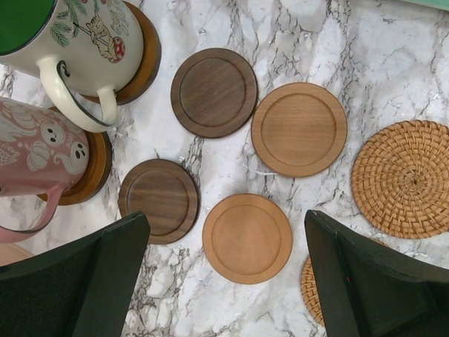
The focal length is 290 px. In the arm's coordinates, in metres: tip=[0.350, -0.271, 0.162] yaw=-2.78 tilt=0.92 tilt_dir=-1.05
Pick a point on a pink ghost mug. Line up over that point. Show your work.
Pink ghost mug: at (37, 152)
Going straight down, the gripper lands at: (259, 204)
Error right in the image ~ -0.177 m
Error up in the image ~ 0.046 m
Image right, in the arm's axes = (cos(yaw), sin(yaw)) = (cos(-2.78), sin(-2.78)) = (-0.935, -0.354)
Image up, in the arm's axes = (-sin(yaw), cos(yaw)) = (0.354, -0.935)
Move = error right * image right + error up * image up = -0.177 * (-0.935, -0.354) + 0.046 * (0.354, -0.935) = (0.182, 0.020) m
New position = tip + move = (0.350, -0.271) + (0.182, 0.020) = (0.532, -0.251) m
Length of the move = sqrt(0.182**2 + 0.020**2) = 0.183 m
Lined up before moving (within 0.02 m)? 0.183 >= 0.02, so no
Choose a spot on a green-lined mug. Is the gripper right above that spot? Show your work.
Green-lined mug: at (44, 29)
Going straight down, the gripper lands at: (259, 204)
Error right in the image ~ -0.128 m
Error up in the image ~ 0.121 m
Image right, in the arm's axes = (cos(yaw), sin(yaw)) = (cos(-2.78), sin(-2.78)) = (-0.935, -0.354)
Image up, in the arm's axes = (-sin(yaw), cos(yaw)) = (0.354, -0.935)
Move = error right * image right + error up * image up = -0.128 * (-0.935, -0.354) + 0.121 * (0.354, -0.935) = (0.163, -0.068) m
New position = tip + move = (0.350, -0.271) + (0.163, -0.068) = (0.513, -0.339) m
Length of the move = sqrt(0.163**2 + (-0.068)**2) = 0.177 m
Lined up (within 0.02 m)? 0.177 >= 0.02, so no
